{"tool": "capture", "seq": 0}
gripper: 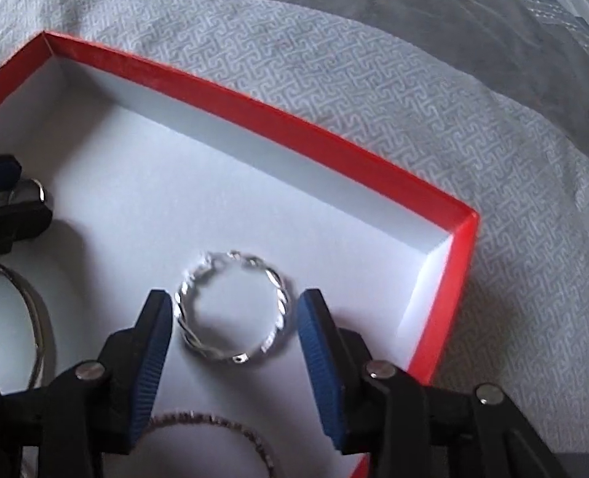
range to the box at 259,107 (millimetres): 118
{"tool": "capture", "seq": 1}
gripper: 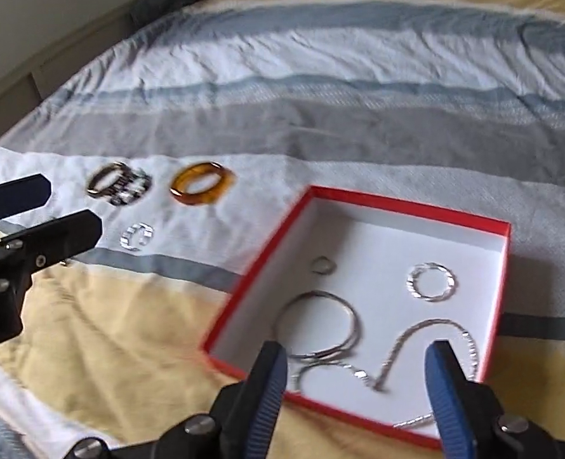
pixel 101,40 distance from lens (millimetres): 1705
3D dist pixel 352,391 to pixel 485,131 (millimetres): 391
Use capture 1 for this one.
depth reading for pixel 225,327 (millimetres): 311
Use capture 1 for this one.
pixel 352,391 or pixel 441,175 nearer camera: pixel 352,391
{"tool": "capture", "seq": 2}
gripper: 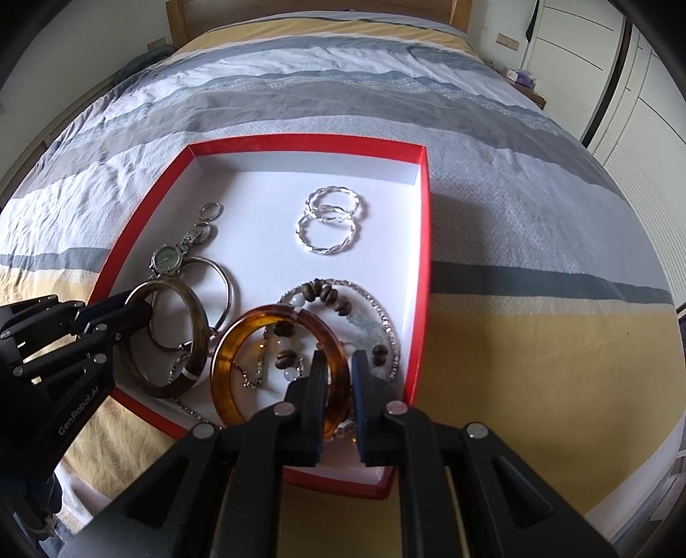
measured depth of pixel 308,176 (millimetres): 198
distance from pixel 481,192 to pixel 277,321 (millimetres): 194
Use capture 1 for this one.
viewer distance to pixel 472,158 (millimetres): 426
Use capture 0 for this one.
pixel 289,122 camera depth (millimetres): 118
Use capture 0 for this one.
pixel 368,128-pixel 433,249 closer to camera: pixel 433,249
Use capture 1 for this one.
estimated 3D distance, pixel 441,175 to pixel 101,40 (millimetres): 1958
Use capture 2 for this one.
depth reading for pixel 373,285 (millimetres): 154
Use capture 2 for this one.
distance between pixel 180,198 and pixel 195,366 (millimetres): 150
